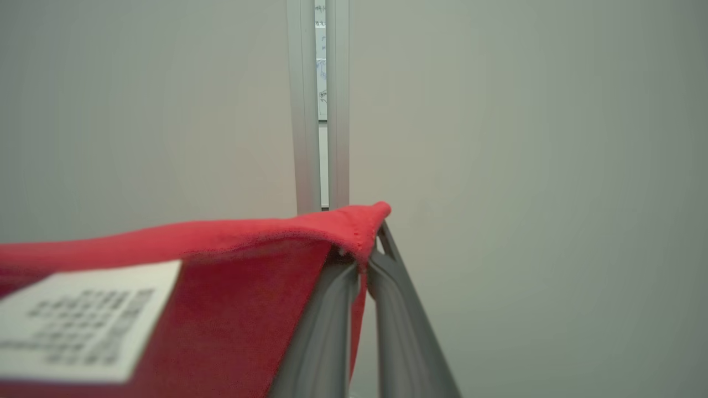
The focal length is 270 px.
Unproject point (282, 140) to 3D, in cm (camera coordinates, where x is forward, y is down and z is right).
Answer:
(41.8, -8.7, -10.8)

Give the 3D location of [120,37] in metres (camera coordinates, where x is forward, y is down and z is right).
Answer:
(0.385, -0.236, -0.344)

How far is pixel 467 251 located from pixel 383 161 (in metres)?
0.21

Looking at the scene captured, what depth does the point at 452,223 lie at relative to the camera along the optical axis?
44.3cm

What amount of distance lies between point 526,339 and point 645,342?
247 millimetres

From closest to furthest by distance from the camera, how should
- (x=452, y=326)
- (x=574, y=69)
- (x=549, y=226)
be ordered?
(x=574, y=69) → (x=549, y=226) → (x=452, y=326)

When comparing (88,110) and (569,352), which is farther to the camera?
(569,352)

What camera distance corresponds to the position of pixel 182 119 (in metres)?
0.41

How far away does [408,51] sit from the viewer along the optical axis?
0.39 meters

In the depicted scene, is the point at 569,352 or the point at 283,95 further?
the point at 569,352

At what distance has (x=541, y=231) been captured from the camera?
444 millimetres

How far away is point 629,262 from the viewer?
1.489ft

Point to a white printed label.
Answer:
[83, 320]

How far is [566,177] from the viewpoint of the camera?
16.74 inches

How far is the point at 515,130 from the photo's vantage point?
411 mm

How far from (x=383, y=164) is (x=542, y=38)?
290 mm

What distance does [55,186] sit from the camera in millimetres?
428

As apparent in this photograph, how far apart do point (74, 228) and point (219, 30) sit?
40.9 centimetres

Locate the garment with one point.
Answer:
(220,288)
